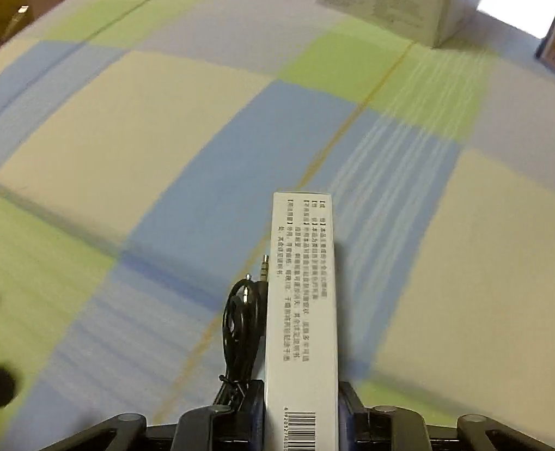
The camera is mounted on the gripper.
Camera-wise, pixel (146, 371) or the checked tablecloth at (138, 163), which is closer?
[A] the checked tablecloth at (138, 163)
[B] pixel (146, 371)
B
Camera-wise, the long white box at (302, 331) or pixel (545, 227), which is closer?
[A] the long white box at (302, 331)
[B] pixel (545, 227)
A
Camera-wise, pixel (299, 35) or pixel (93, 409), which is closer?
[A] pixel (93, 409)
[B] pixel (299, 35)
A
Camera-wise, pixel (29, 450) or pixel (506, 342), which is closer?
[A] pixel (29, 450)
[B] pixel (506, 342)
A
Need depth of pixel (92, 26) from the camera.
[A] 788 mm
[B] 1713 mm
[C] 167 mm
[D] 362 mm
D
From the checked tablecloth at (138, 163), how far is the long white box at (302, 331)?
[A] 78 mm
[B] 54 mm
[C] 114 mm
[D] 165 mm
D
